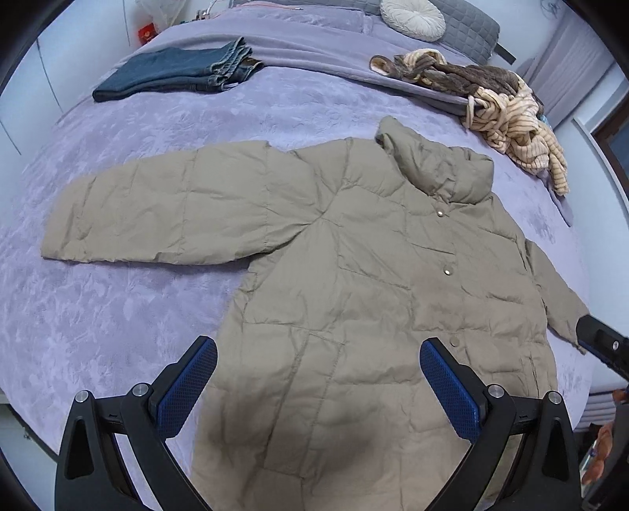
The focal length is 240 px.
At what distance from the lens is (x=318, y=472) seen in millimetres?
173

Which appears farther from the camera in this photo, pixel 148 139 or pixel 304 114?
pixel 304 114

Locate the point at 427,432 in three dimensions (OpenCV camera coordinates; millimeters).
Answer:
(121, 183, 204)

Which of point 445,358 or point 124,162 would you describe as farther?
point 124,162

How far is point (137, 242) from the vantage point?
9.20 inches

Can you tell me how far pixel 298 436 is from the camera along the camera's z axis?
189 millimetres

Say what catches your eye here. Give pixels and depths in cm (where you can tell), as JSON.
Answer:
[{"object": "purple bedspread", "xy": [98, 314]}, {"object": "beige puffer jacket", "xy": [354, 275], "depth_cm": 27.4}, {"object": "round white cushion", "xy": [412, 20]}]

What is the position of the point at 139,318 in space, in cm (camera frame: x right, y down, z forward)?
(-20.4, 5.9, 22.1)

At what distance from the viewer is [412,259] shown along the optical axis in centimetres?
31.0

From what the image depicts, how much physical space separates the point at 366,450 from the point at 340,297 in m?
0.168

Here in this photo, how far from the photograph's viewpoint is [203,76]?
0.344 metres

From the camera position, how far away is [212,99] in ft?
1.155

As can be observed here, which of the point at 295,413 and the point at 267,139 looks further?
the point at 267,139

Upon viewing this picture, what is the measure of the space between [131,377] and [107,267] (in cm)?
14.6

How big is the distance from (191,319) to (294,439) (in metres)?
0.163

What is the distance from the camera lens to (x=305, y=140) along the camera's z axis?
355mm

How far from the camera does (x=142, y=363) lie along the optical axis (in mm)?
202

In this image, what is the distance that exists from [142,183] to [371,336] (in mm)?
350
